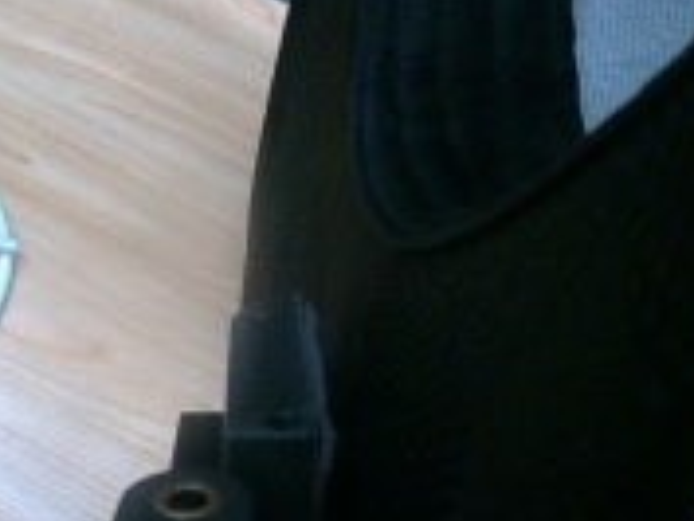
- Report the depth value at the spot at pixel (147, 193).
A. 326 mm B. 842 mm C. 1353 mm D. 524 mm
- A
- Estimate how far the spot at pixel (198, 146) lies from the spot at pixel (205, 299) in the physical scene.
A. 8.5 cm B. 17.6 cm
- A
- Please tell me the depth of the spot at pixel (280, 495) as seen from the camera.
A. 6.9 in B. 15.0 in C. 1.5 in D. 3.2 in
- D
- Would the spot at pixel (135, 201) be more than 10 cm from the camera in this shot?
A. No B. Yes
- B
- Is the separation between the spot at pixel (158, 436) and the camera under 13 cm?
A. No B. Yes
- A
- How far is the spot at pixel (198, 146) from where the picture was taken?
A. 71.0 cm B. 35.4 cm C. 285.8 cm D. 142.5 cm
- B
